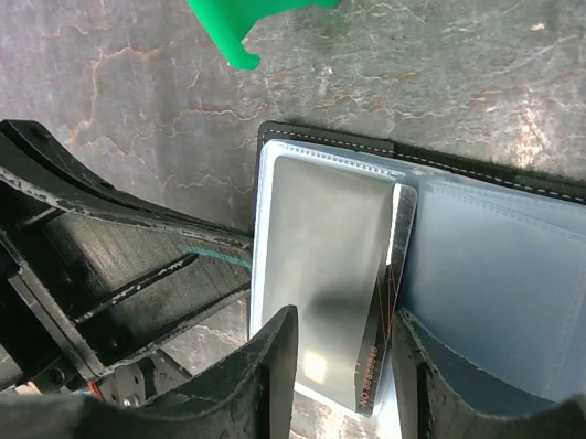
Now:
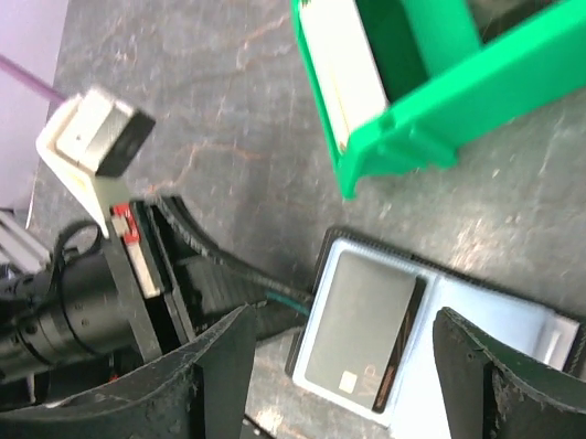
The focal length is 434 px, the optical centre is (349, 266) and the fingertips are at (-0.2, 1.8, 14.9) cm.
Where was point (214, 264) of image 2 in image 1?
[83, 217]
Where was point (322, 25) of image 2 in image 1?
out of view
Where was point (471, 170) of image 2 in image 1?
out of view
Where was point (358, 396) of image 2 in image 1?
[332, 390]
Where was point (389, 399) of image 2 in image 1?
[376, 396]
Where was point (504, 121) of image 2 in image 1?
out of view
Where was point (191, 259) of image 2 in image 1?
[47, 216]
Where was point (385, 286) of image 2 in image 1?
[344, 207]
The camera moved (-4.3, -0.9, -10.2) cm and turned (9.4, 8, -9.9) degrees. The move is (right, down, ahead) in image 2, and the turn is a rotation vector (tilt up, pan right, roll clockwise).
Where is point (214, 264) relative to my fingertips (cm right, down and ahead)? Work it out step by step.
In image 1: (83, 217)
Lens distortion: small
Corrected for the turn = (83, 217) rotated by (-9.4, -8, 9.9) degrees = (4, 232)
Parallax in x = 4 - 214 = -210 px
Pixels from centre = 4 - 349 = -345 px
Depth = (focal length * move right - pixels from centre * move ahead) / parallax = (434 * (-4.3) - (-345) * (-10.2)) / (-210) = (-1866.2 - 3519) / (-210) = -5385.2 / (-210) = 25.6 cm
Right of the camera = (x - centre x) * depth / focal length = (214 - 349) * 25.6 / 434 = -8.0 cm
Down from the camera = (y - centre y) * depth / focal length = (264 - 266) * 25.6 / 434 = -0.1 cm
From the fingertips = (right, down, depth) - fingertips = (-8.0, -0.1, 25.6) - (-0.2, 1.8, 14.9) = (-7.8, -1.9, 10.7) cm
If I closed now, would that point be between the fingertips? no
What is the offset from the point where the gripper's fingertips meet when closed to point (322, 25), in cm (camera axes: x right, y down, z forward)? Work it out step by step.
In image 1: out of view, so can't triangulate
Estimated depth ~ 21.9 cm
Right of the camera ~ -1.3 cm
Down from the camera ~ -12.3 cm
From the fingertips = (right, down, depth) - fingertips = (-1.3, -12.3, 21.9) - (-0.2, 1.8, 14.9) = (-1.1, -14.1, 7.0) cm
If I closed now, would that point be between the fingertips? no
